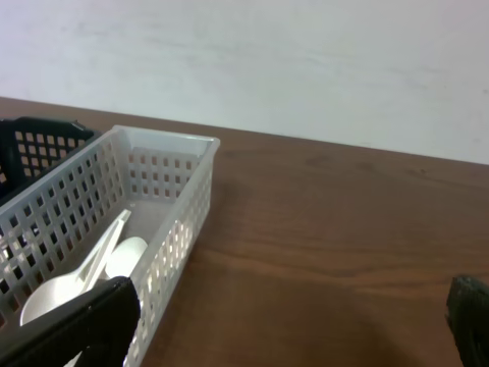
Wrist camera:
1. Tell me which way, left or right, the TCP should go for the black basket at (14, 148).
left
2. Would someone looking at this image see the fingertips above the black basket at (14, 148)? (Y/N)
N
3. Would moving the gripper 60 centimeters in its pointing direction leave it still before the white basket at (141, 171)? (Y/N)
N
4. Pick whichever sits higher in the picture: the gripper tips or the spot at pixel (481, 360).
the gripper tips
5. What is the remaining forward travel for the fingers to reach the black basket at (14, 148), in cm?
27
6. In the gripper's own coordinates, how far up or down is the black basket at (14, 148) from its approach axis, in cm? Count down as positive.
5
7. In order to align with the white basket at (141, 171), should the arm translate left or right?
left
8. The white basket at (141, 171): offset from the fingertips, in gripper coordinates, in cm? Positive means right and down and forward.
(-17, 8, 28)
